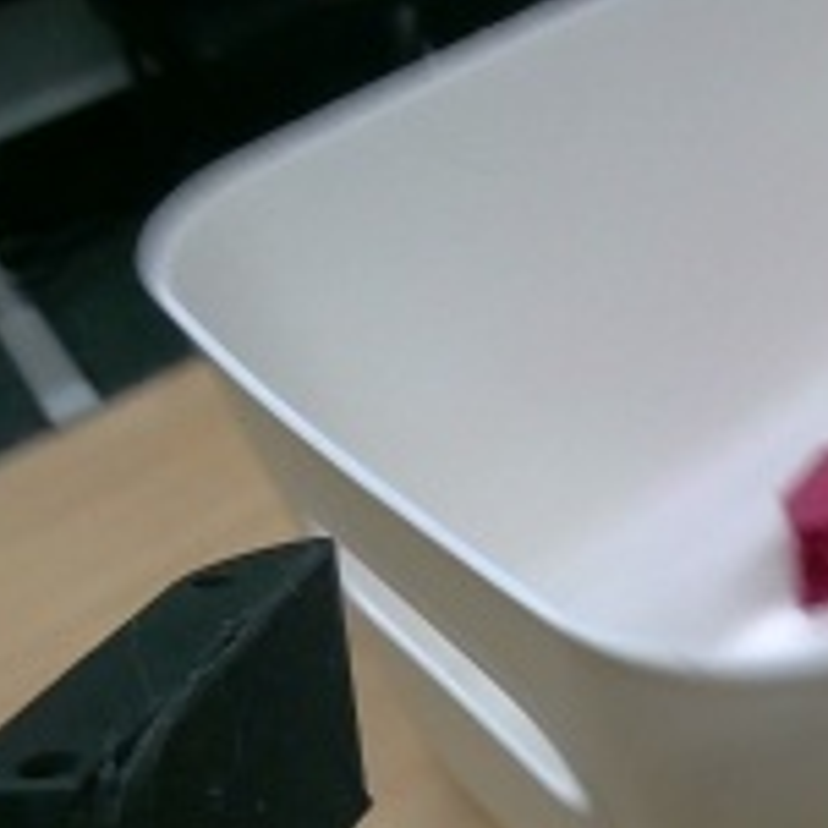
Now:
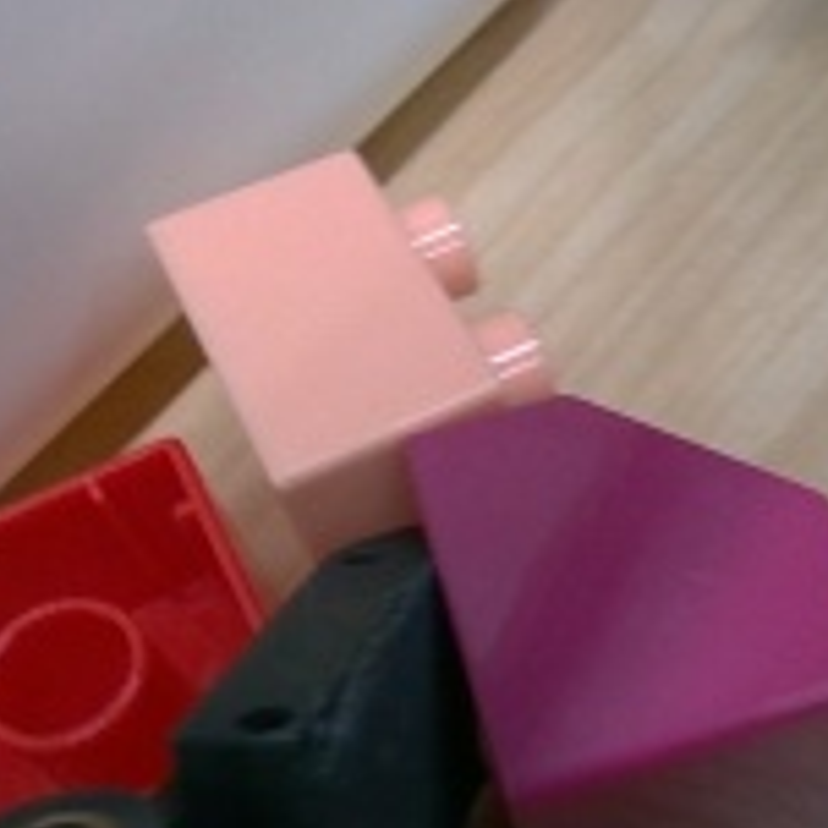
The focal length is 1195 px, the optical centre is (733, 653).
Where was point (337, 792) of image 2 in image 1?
on the gripper
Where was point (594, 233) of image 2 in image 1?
out of view
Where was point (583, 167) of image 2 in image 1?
out of view
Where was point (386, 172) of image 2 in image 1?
out of view
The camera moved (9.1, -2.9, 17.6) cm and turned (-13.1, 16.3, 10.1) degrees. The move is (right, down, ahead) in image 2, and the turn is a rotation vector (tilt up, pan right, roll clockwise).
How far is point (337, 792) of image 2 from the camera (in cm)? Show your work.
In image 1: it moves with the camera, so can't triangulate
Depth by eye ≈ 6.5 cm
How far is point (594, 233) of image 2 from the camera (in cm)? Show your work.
In image 1: out of view, so can't triangulate
Depth by eye ≈ 14.4 cm
